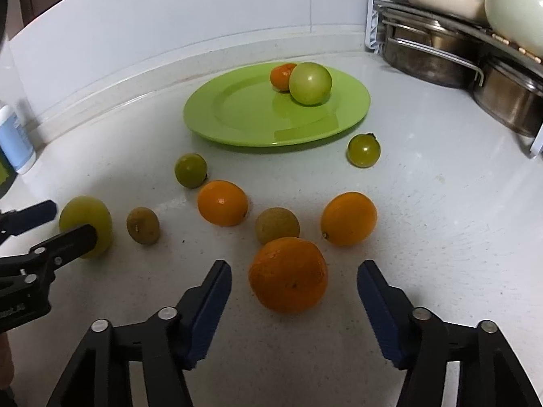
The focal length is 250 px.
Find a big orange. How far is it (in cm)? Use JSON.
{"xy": [287, 275], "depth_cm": 11.3}
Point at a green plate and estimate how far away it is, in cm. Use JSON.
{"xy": [237, 109], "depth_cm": 28.1}
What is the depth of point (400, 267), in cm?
14.9
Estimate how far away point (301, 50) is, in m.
0.427
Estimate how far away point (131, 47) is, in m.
0.304
